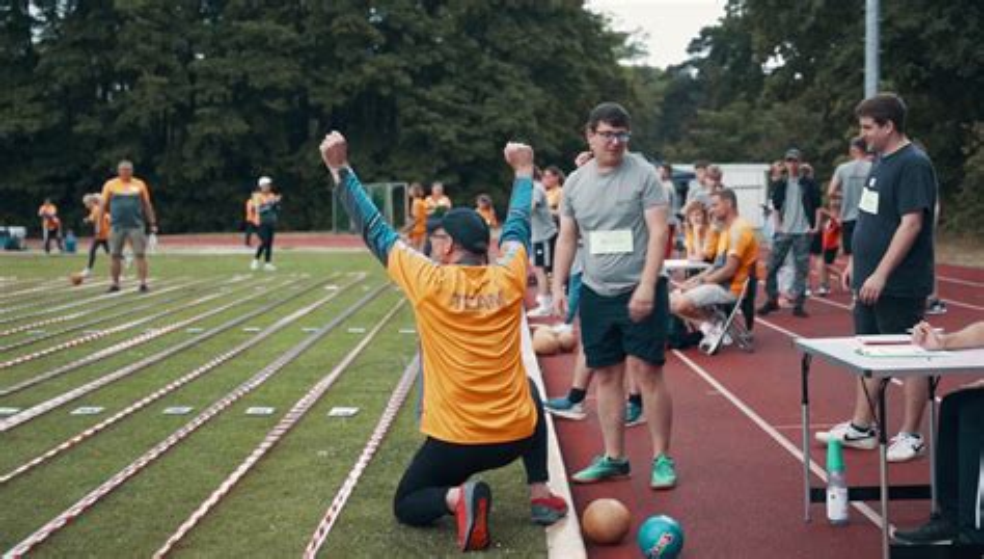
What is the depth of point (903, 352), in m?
4.846
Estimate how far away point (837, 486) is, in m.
5.383
